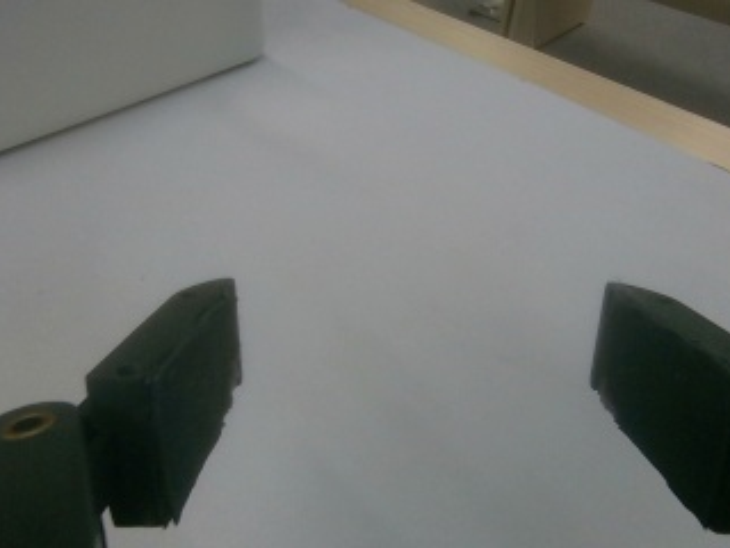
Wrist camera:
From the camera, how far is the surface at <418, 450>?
That's 7.6 in.

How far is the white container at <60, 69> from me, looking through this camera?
That's 12.1 in.

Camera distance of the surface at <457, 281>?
Approximately 9.9 in.

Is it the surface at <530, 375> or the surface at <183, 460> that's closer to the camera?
The surface at <183, 460> is nearer.

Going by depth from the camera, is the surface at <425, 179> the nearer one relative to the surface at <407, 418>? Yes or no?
no

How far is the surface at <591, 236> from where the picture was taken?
It's about 10.7 in away.

